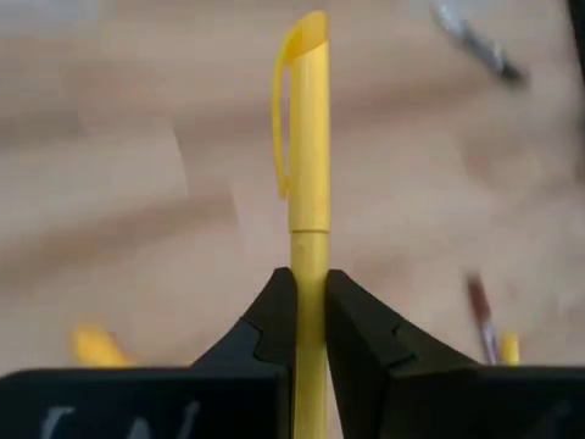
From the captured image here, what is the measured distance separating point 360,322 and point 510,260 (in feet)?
1.317

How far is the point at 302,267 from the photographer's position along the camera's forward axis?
3.94 inches

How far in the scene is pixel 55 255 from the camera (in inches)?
8.18

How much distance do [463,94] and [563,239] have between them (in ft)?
0.728

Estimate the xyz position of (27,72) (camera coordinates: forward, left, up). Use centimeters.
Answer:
(20.6, 14.3, 7.9)

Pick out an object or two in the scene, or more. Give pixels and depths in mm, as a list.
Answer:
- yellow pen [302, 171]: 103 mm

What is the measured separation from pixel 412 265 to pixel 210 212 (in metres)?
0.185

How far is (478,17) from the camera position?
411mm

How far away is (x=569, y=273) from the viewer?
47.3 cm

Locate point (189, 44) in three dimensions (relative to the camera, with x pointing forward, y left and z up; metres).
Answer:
(0.253, 0.067, 0.113)

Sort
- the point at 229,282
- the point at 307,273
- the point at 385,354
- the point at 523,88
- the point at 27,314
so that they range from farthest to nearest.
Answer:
the point at 523,88 > the point at 229,282 > the point at 27,314 > the point at 307,273 > the point at 385,354

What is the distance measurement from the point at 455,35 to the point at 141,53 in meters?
0.303

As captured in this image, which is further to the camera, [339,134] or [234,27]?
[339,134]

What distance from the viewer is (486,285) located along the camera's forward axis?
1.286 ft

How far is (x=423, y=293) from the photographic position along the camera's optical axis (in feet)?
1.142

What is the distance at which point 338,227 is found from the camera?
0.305 metres

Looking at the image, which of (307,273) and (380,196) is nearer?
(307,273)

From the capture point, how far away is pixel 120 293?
0.733 ft
